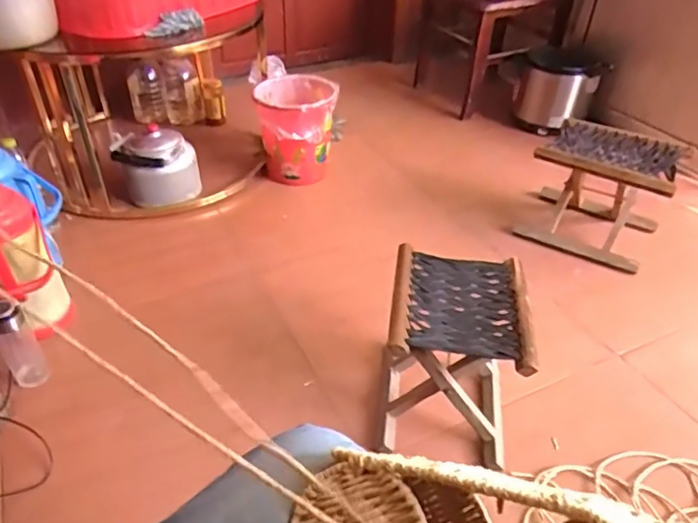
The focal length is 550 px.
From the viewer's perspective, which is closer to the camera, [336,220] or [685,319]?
[685,319]

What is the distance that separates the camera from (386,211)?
60.91 inches

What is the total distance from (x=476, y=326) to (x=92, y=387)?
729mm

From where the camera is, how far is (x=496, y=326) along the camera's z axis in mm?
896

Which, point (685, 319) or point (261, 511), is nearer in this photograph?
point (261, 511)

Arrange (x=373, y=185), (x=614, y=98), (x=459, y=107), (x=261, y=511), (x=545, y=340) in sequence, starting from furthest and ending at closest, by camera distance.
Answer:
(x=459, y=107), (x=614, y=98), (x=373, y=185), (x=545, y=340), (x=261, y=511)

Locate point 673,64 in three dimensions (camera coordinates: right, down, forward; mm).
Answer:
(933, -567, 1673)

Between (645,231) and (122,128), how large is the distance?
5.245 ft

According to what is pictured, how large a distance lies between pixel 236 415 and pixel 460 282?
63.0 cm

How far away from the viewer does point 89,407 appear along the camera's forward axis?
0.997 metres

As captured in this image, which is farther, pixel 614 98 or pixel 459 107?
pixel 459 107

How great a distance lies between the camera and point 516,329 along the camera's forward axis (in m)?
0.875

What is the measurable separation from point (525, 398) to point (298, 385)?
43.9cm

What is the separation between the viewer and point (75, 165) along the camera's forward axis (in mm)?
1520

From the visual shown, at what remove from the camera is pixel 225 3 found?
1.530 metres

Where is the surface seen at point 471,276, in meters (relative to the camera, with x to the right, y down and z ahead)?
(0.214, 0.028, 0.984)

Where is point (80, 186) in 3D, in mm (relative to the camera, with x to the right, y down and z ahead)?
(-780, -218, 1569)

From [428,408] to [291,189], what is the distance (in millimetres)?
866

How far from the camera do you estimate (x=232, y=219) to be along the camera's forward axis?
1519mm

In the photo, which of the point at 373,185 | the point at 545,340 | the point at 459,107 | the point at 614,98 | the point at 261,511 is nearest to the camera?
the point at 261,511

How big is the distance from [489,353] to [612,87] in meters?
1.385

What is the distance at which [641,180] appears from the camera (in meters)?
1.271

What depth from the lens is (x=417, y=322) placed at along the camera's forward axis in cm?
89.1
